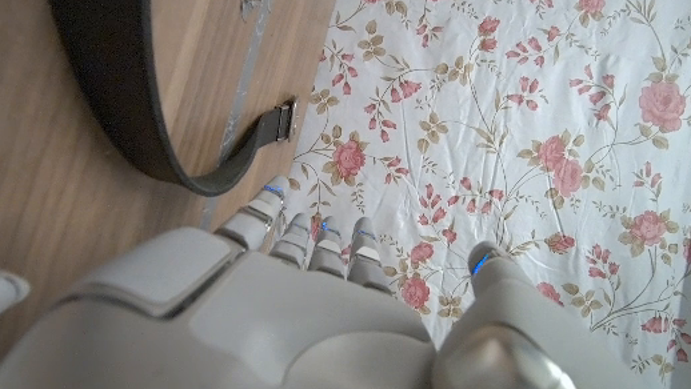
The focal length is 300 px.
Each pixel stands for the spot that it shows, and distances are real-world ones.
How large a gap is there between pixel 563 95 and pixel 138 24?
0.648 m

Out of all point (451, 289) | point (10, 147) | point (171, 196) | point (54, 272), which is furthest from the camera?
point (451, 289)

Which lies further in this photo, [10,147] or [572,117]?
[572,117]

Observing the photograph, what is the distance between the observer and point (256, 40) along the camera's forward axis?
25.4 cm

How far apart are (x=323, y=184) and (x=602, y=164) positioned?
1.625 ft

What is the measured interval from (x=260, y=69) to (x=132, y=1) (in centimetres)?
19.9

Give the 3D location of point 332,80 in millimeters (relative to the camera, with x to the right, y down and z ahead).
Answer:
(-23, -186, 535)

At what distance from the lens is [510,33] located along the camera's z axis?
0.547 metres

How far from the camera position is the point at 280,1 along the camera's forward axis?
0.942 ft

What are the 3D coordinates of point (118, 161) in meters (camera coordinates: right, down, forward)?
(-0.104, -0.014, 0.136)

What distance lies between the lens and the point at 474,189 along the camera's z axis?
0.528 meters

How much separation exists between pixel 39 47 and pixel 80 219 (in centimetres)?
6.2

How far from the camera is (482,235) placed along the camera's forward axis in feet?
1.715

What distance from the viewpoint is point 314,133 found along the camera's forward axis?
52.7cm

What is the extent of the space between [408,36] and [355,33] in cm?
9.6

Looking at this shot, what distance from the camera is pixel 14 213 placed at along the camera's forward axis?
0.097 m

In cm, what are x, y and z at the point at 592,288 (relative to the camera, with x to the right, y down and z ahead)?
(43.6, 15.4, 51.9)

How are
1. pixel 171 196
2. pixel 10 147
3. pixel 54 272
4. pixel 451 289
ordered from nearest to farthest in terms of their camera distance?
pixel 10 147 < pixel 54 272 < pixel 171 196 < pixel 451 289

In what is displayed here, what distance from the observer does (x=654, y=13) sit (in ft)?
1.791

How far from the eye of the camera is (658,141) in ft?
1.739

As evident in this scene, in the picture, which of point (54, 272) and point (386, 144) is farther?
point (386, 144)

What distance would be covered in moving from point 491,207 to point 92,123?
545 mm

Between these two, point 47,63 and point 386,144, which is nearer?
point 47,63
